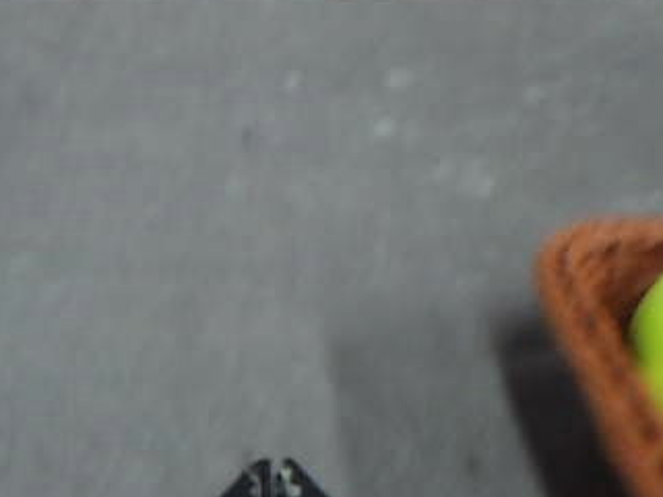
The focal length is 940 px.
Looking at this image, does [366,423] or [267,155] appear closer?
[366,423]

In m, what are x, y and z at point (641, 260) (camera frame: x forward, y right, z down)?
(0.313, 0.100, 0.004)

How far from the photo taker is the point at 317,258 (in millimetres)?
406

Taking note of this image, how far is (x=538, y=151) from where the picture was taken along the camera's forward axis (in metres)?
0.50

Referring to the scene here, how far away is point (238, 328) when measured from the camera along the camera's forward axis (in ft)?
1.18

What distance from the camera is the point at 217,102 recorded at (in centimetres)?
54.1

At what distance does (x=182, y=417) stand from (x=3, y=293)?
107mm

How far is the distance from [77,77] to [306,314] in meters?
0.27

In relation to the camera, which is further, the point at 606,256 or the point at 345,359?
the point at 345,359

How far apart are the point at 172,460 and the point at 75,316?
9.1 cm

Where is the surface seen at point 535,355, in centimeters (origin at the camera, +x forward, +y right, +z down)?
(35.5, 7.6, 4.0)

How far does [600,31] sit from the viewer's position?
2.181 ft

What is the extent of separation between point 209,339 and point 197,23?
362mm

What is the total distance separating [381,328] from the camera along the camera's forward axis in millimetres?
364

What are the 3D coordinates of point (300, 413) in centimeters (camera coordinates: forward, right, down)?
(32.1, -1.1, 5.7)

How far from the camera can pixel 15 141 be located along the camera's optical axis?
19.28 inches

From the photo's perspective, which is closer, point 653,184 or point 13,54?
point 653,184

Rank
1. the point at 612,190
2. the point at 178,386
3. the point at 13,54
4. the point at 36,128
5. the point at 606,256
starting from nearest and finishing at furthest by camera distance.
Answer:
the point at 606,256
the point at 178,386
the point at 612,190
the point at 36,128
the point at 13,54

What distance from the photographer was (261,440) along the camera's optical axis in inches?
12.16

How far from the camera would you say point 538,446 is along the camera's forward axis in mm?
314

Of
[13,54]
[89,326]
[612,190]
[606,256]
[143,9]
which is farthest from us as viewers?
[143,9]

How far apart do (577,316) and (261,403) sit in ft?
0.37

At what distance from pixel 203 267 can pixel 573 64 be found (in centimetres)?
32.1
